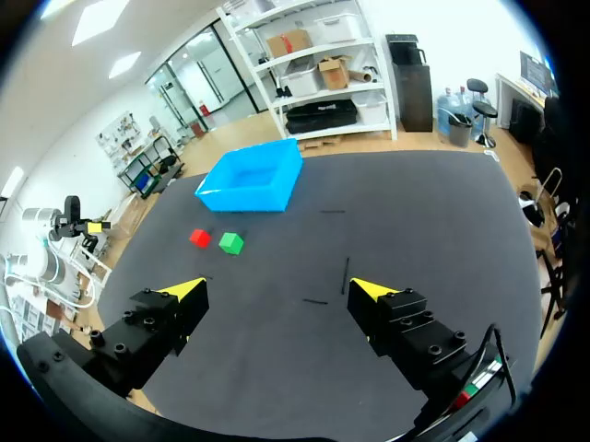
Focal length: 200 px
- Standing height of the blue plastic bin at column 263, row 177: 3 inches.
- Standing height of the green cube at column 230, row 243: 1 inch.
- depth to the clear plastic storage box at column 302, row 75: 51 inches.
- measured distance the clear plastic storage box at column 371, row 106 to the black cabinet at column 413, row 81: 20 inches.
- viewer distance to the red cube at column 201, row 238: 16 inches.
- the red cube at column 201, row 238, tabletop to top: 1 inch.
